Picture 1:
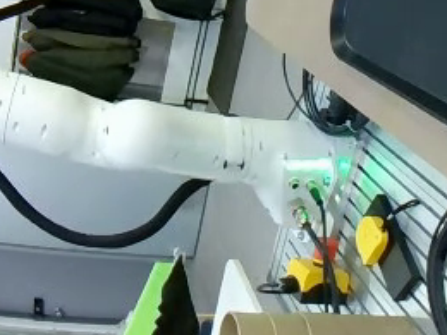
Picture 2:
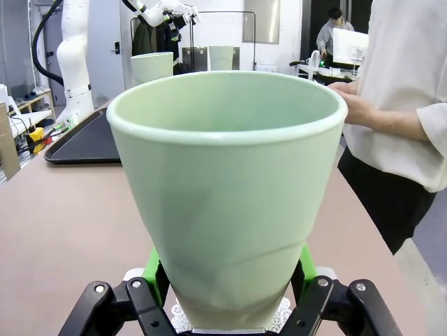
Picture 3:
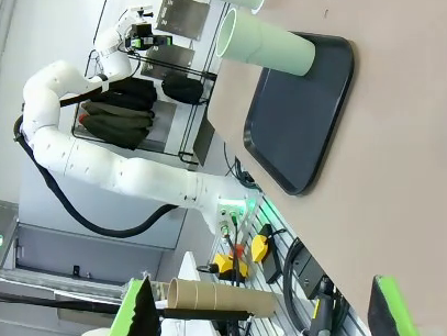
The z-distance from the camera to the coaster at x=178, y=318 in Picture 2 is 0.18 metres.
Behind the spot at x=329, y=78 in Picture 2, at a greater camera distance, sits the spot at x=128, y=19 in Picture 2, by 0.88 metres.
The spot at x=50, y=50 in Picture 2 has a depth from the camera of 3.88 metres.
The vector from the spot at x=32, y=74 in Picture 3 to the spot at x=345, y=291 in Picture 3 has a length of 4.59 metres.
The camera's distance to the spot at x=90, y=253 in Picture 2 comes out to 0.23 metres.
